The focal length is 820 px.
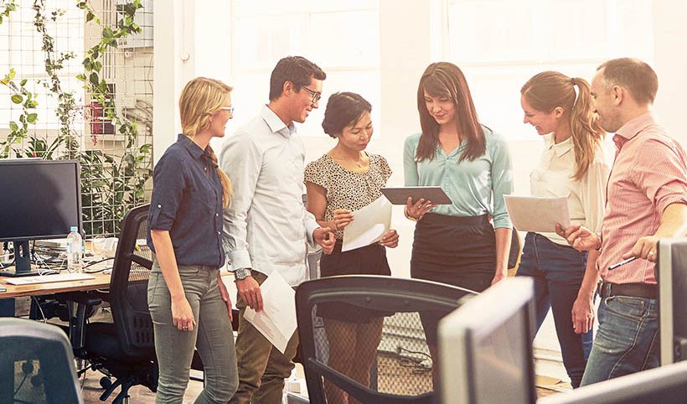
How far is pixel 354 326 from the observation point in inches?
63.1

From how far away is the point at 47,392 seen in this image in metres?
1.25

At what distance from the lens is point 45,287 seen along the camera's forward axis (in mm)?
3600

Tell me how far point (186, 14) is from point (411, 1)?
1991 mm

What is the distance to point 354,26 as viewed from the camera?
5480mm

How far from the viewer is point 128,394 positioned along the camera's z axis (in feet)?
13.4

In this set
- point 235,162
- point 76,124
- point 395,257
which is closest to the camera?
point 235,162

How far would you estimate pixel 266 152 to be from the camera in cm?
293

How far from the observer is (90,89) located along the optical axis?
20.0 feet

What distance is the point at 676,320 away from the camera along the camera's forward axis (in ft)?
4.32

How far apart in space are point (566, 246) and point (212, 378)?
1.40 m

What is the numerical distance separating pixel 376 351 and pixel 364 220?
4.78 feet

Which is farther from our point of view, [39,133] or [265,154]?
[39,133]

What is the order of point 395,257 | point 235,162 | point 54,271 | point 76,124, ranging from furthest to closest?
1. point 76,124
2. point 395,257
3. point 54,271
4. point 235,162

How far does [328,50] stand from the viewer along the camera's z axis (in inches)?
221

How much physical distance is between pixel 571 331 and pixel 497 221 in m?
0.50

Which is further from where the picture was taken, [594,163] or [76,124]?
[76,124]

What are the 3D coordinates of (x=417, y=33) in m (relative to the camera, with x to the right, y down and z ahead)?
(0.45, -1.02, 4.96)

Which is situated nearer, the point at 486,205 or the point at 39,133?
the point at 486,205

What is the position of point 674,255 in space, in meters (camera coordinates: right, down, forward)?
(0.51, 0.08, 1.27)

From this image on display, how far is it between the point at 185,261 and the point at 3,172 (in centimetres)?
157

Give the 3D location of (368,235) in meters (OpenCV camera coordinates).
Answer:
(0.09, 0.13, 3.16)

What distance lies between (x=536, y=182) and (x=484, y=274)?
49cm
